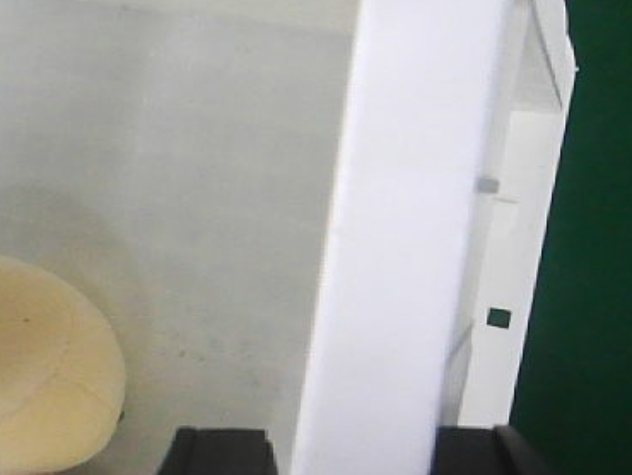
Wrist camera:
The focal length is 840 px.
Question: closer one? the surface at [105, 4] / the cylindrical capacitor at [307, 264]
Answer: Not in frame.

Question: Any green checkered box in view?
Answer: No.

